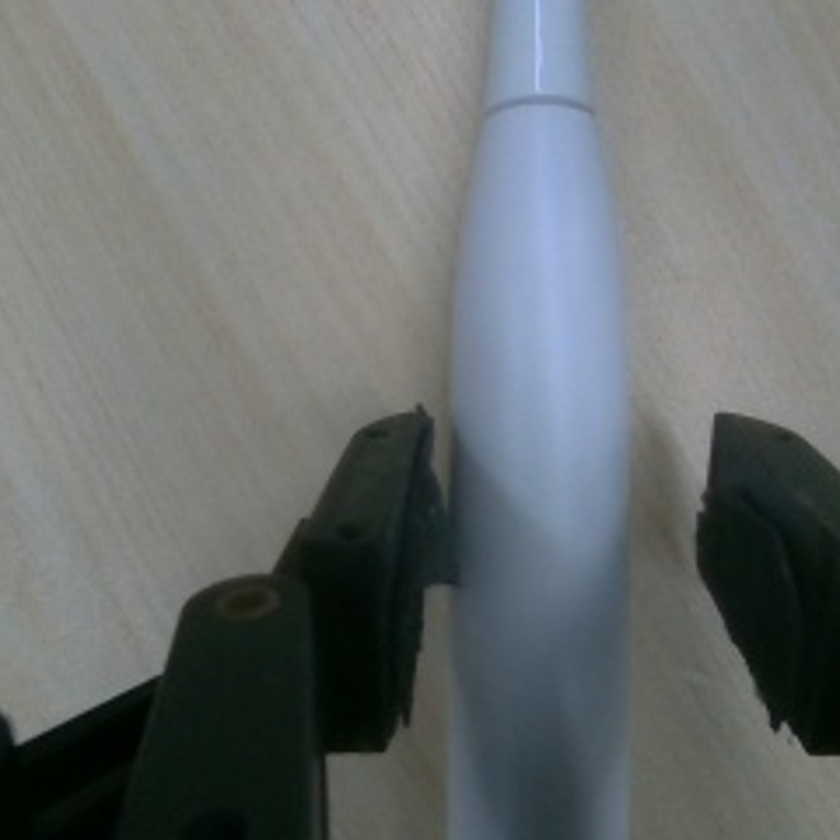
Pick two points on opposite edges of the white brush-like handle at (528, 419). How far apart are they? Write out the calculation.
Actual span ≈ 2.1 cm
Edges: (452, 419), (624, 420)
Span in the image = √((624 - 452)² + (420 - 419)²) = 172 px
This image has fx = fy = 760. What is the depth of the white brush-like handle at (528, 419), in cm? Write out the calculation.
Depth = focal length × actual span / span in the image = 760 × 2.1 / 172 = 9.3 cm
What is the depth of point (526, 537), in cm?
8.8
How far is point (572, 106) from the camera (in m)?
0.094
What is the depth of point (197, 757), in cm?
5.0
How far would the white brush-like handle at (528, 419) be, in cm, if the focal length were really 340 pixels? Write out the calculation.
Depth = focal length × actual span / span in the image = 340 × 2.1 / 172 = 4.2 cm
